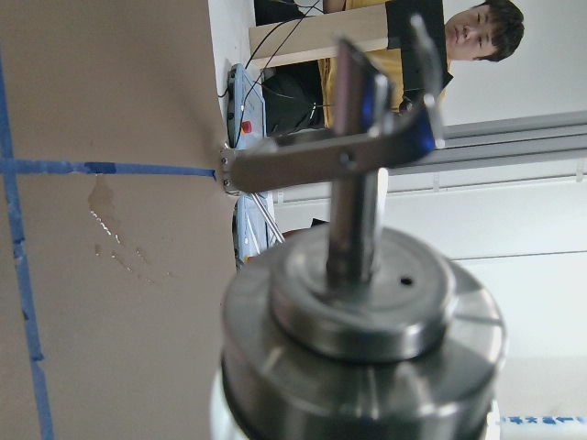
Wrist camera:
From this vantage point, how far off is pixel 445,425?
0.105m

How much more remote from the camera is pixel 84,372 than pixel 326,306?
0.208m

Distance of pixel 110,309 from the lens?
0.362m

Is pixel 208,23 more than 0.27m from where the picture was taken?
yes

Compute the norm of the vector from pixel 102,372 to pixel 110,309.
0.051m

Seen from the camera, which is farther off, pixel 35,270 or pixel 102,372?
pixel 102,372

